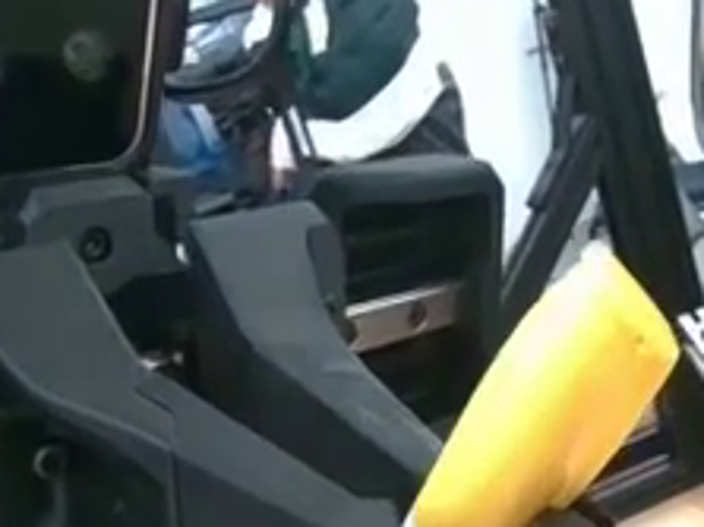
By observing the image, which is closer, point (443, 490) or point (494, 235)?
point (443, 490)

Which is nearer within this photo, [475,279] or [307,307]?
[307,307]

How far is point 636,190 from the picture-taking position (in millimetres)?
582

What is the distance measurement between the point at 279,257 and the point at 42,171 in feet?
0.142

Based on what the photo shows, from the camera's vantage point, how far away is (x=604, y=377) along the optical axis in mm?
91

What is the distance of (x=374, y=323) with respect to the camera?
21.3cm

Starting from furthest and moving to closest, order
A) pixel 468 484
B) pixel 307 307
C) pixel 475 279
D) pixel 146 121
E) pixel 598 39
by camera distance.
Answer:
pixel 598 39
pixel 475 279
pixel 146 121
pixel 307 307
pixel 468 484

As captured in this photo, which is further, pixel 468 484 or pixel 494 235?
pixel 494 235

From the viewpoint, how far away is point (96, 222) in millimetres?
170

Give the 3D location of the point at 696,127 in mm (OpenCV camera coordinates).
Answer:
(1091, -425, 3276)

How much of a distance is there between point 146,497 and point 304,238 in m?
0.067

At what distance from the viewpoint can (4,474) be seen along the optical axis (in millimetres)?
140

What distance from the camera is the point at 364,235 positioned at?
8.30 inches

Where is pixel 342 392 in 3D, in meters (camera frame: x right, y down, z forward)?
(-0.001, 0.018, 0.143)

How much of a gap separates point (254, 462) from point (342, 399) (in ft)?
0.067

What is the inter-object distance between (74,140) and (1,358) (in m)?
0.056

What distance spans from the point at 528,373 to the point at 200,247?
89mm

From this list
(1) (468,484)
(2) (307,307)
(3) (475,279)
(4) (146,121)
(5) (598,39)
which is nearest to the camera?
(1) (468,484)

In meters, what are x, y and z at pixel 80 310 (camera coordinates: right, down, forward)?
(-0.038, 0.007, 0.145)

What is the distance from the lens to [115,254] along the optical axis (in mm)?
170

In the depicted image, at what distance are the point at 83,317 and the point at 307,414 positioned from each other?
3.4 centimetres

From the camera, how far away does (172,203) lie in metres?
0.183

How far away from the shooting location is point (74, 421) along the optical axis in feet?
0.427
